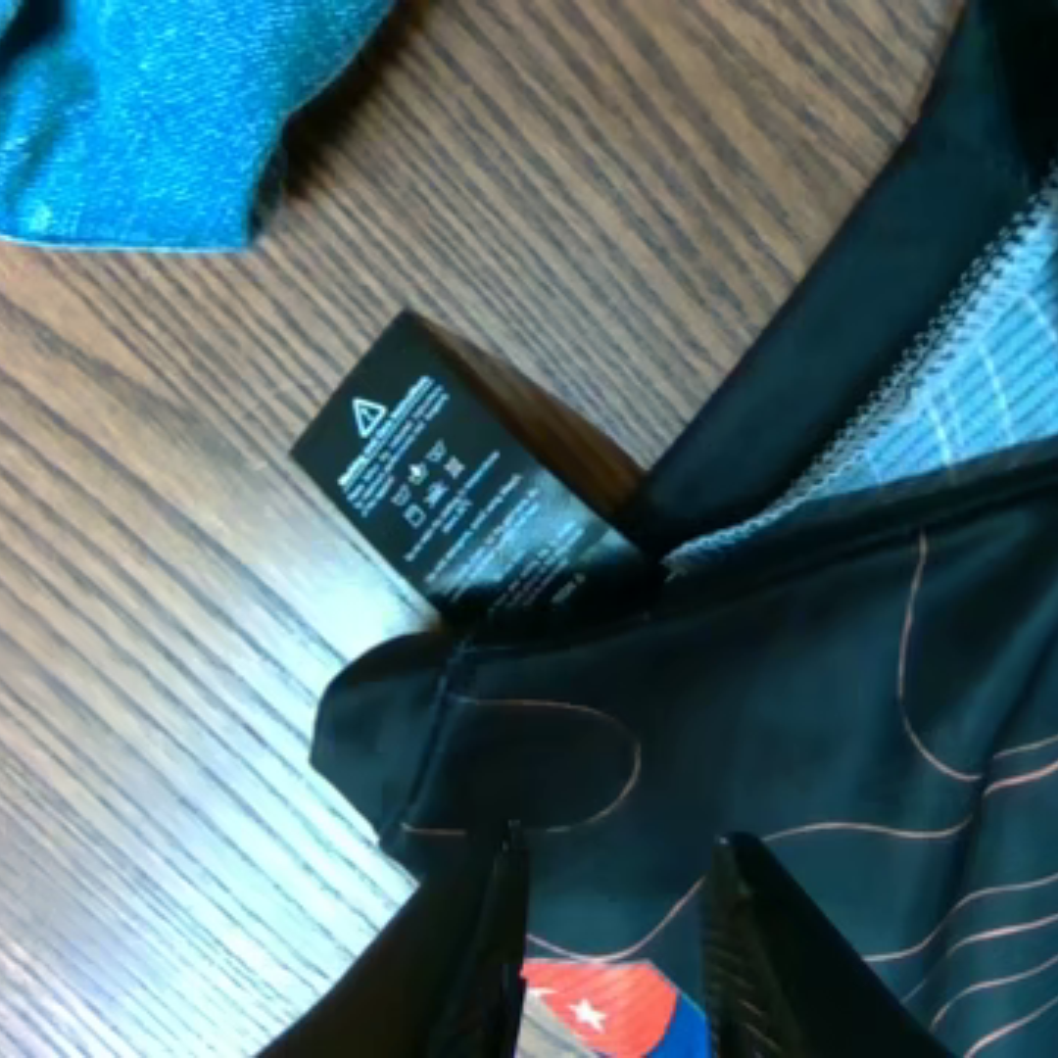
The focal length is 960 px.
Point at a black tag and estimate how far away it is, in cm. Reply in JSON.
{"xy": [477, 524], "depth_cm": 14.0}
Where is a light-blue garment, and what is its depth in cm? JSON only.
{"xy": [77, 116], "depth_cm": 11.6}
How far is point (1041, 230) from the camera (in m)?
0.12
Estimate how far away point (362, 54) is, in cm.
12.7
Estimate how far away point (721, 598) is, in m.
0.13
